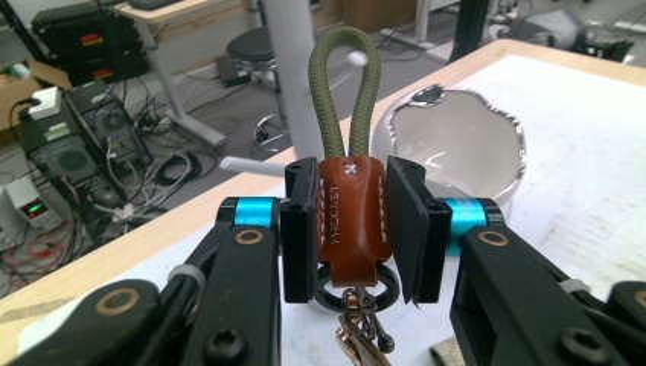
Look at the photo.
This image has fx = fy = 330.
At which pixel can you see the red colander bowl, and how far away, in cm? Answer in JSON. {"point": null, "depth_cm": null}
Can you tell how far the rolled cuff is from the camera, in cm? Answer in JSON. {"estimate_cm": null}
